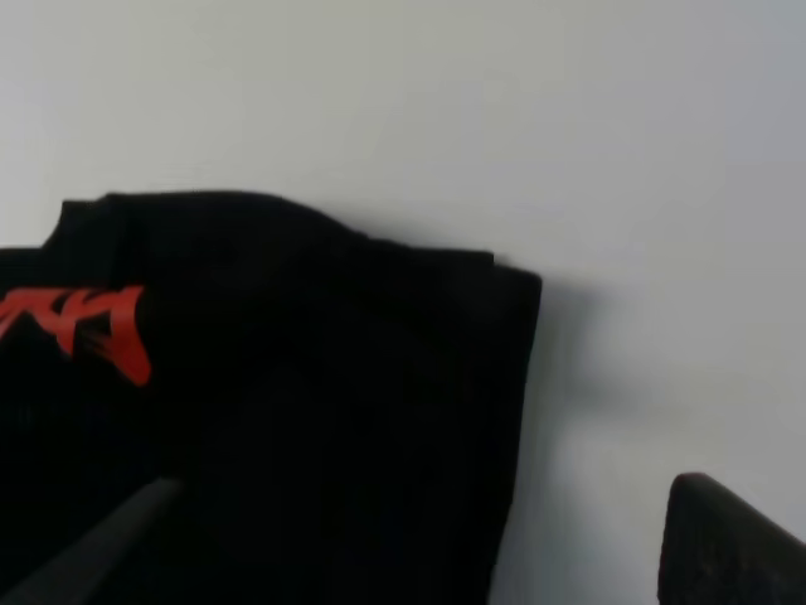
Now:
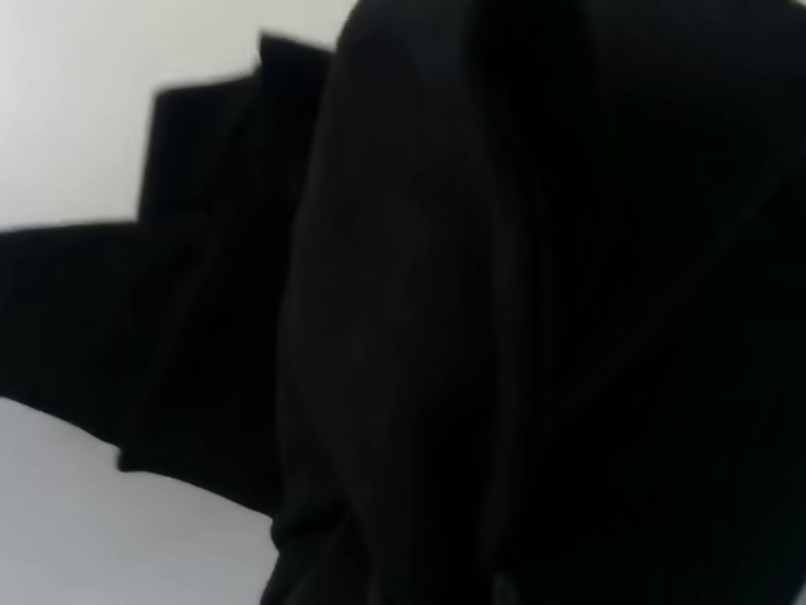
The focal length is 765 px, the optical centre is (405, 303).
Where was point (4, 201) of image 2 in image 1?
out of view
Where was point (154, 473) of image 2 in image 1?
out of view
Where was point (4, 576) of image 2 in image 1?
out of view
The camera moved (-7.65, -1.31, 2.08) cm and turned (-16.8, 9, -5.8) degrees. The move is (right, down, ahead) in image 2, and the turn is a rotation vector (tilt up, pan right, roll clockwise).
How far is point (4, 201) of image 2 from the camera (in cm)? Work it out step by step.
In image 1: out of view, so can't triangulate
Depth by eye ≈ 23.2 cm
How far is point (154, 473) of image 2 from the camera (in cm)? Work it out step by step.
In image 1: out of view, so can't triangulate
Depth by eye ≈ 23.7 cm
